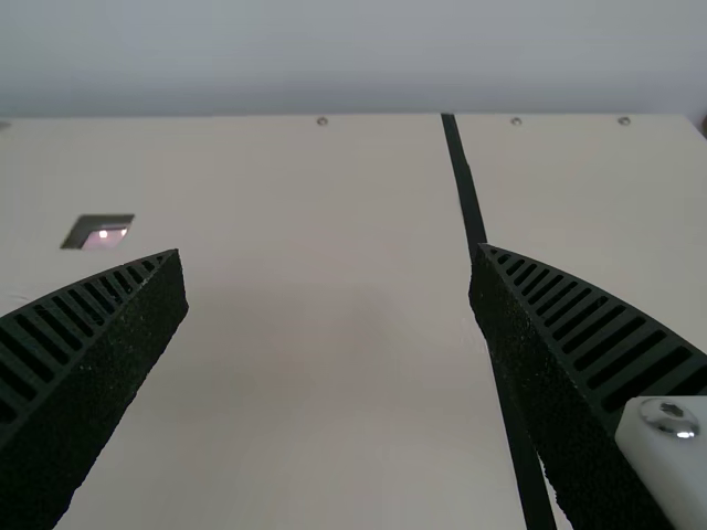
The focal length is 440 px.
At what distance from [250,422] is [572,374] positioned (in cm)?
28.7

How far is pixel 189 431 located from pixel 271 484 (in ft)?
0.242

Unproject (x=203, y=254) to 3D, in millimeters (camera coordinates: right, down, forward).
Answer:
(-148, -10, 426)

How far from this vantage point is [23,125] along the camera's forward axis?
1.942 feet

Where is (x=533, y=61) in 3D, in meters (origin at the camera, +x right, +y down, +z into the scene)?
(0.239, -0.272, 0.574)

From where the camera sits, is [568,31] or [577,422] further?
[568,31]

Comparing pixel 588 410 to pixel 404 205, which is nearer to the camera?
pixel 588 410

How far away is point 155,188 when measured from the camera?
0.495m

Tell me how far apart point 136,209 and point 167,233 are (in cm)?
5.9

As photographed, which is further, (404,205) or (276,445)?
(404,205)

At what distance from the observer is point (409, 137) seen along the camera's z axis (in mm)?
548

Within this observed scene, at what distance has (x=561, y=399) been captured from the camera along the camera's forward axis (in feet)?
0.251

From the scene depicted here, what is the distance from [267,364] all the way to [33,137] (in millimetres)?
489

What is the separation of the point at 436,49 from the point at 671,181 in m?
0.324

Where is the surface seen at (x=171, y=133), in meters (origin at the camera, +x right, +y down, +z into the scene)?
(-0.241, -0.173, 0.569)

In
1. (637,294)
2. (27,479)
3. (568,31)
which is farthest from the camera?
(568,31)

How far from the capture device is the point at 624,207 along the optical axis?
0.458 m

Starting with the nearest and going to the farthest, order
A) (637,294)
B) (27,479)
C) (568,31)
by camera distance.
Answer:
(27,479), (637,294), (568,31)

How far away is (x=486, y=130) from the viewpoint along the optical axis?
0.556 meters

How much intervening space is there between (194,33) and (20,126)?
0.906 feet

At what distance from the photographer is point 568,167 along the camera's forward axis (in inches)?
19.79

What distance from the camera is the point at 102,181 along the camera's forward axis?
0.505m

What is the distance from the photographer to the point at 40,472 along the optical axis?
6.9cm
